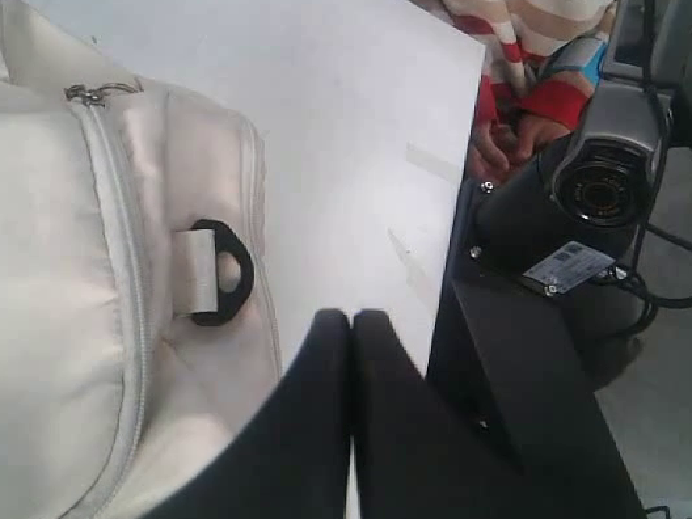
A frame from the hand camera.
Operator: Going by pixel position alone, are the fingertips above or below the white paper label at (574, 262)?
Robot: In the camera image, the fingertips are below the white paper label at (574, 262).
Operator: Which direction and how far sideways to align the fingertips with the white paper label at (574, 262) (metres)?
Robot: Roughly 0.170 metres to the right.
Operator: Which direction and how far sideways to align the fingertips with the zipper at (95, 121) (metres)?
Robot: Roughly 0.093 metres to the left.
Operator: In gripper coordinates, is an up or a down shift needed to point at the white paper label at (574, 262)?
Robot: Move the gripper down.
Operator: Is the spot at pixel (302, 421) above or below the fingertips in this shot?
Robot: In the shot, the spot at pixel (302, 421) is below the fingertips.
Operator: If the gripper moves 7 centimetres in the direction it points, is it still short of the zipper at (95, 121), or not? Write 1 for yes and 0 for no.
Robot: 1
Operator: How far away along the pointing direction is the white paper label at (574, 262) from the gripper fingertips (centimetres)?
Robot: Still 32.7 centimetres.
